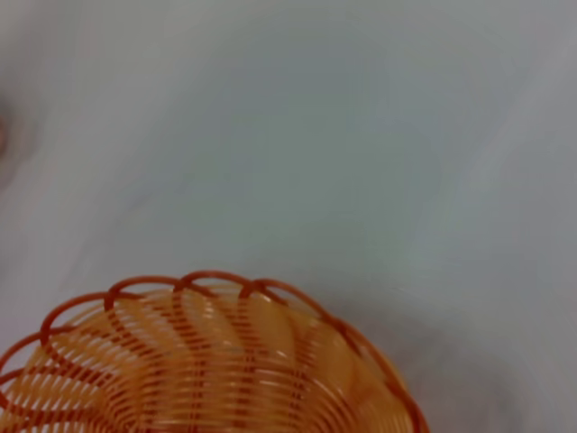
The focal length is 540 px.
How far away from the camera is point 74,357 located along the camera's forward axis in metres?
0.255

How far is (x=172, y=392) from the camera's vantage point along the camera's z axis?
0.845 feet

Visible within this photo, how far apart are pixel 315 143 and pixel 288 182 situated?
28 mm

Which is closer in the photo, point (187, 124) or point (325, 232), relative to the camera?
point (325, 232)

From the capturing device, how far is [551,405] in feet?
0.770

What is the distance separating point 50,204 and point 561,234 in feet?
0.948

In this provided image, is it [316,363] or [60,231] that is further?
[60,231]

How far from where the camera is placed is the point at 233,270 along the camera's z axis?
29.4cm

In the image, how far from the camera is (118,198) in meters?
0.331

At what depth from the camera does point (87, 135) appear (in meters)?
0.354

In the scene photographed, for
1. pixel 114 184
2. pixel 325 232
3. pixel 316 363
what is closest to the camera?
pixel 316 363

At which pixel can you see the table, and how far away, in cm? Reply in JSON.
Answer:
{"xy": [288, 135], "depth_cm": 31.6}

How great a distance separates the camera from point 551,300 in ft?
0.818

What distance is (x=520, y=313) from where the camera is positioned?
251 mm

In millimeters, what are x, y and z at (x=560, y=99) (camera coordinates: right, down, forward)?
(136, -61, 283)

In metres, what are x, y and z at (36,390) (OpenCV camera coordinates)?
(-0.117, 0.078, 0.250)

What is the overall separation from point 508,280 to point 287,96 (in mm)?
161

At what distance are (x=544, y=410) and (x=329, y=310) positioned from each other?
10.3cm

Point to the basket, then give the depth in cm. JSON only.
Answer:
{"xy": [208, 362], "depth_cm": 25.9}
